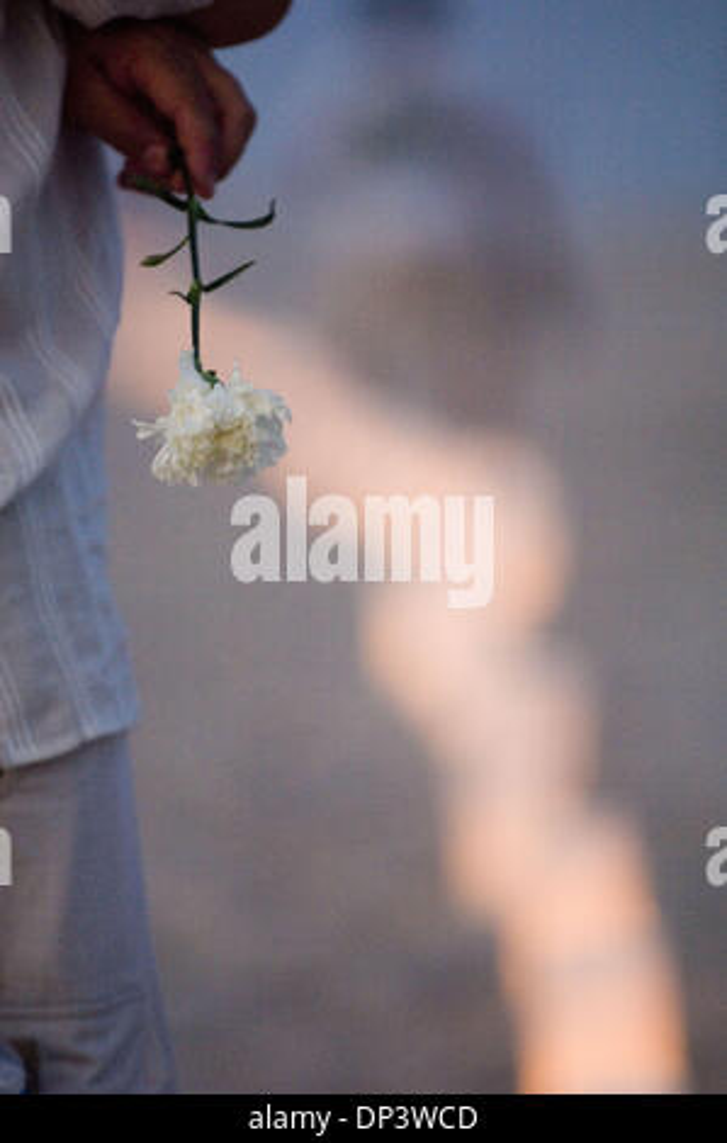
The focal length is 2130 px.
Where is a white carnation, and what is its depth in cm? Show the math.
Pixel: (215, 429)
Edge pixels: (139, 438), (288, 417)
Size in pixels = √((288 - 139)² + (438 - 417)²) = 150 px
Actual size ≈ 6.5 cm
Depth = focal length · actual size / size in pixels = 2130 · 6.5 / 150 = 92.3 cm
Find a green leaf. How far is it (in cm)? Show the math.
Pixel: (239, 224)
Edge pixels: (198, 217), (271, 220)
Size in pixels = √((271 - 198)² + (220 - 217)²) = 73 px
Actual size ≈ 3.2 cm
Depth = focal length · actual size / size in pixels = 2130 · 3.2 / 73 = 93.4 cm
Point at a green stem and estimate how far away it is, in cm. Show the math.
Pixel: (195, 266)
Edge pixels: (181, 159), (203, 375)
Size in pixels = √((203 - 181)² + (375 - 159)²) = 217 px
Actual size ≈ 9.6 cm
Depth = focal length · actual size / size in pixels = 2130 · 9.6 / 217 = 94.2 cm
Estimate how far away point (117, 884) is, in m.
1.020
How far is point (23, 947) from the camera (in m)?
0.998
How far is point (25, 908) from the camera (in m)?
0.993
